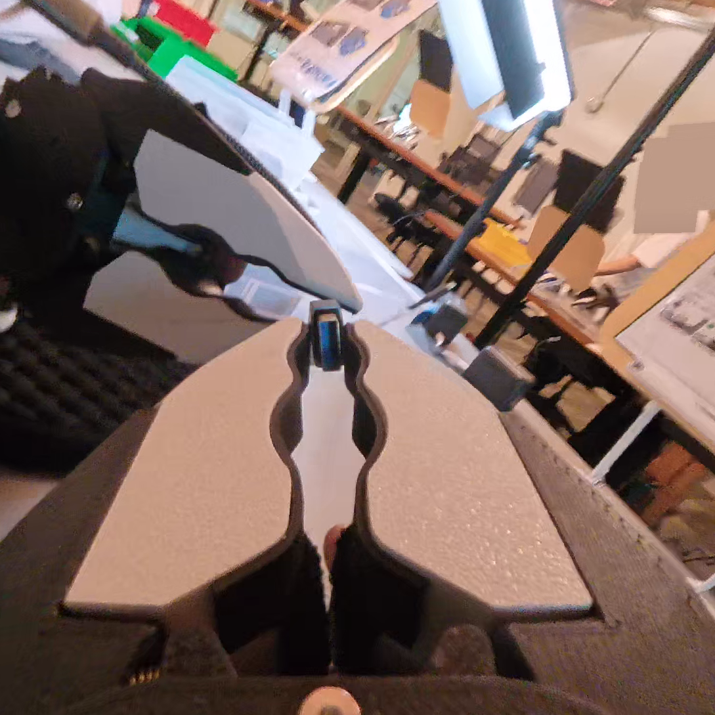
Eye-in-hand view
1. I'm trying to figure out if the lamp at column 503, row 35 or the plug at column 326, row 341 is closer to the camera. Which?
plug
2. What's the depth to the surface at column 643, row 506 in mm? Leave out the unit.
2615
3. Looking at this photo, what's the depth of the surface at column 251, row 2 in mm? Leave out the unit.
4293
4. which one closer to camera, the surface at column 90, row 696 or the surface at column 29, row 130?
surface at column 90, row 696
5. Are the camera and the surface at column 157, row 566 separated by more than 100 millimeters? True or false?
False.
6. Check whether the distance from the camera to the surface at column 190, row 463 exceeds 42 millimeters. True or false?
True.
